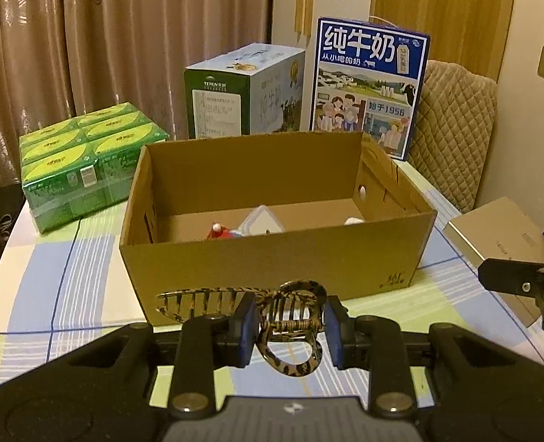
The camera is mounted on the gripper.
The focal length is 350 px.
From where the picture was taken, point (57, 77) is about one hundred twenty centimetres away.
From where the picture was taken, the checked tablecloth near (60, 275) is about forty-three centimetres away.
From where the picture was taken, the open cardboard box near (274, 266) is about thirty-five centimetres away.
From where the picture was taken, the blue milk carton case near (368, 84) is about sixty-five centimetres away.
From where the picture was taken, the green shrink-wrapped pack near (83, 159) is about forty-nine centimetres away.
From where the picture was taken, point (251, 381) is about thirty-three centimetres away.
Looking at point (11, 88) and point (302, 321), what sits nearer the lens is point (302, 321).
